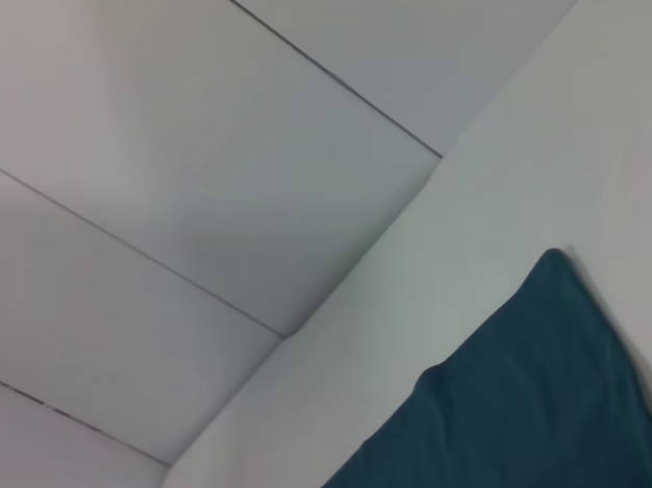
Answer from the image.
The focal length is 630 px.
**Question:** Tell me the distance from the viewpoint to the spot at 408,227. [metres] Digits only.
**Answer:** 0.836

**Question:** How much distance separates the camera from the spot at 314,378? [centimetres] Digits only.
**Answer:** 83.2

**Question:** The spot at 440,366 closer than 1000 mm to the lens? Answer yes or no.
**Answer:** yes

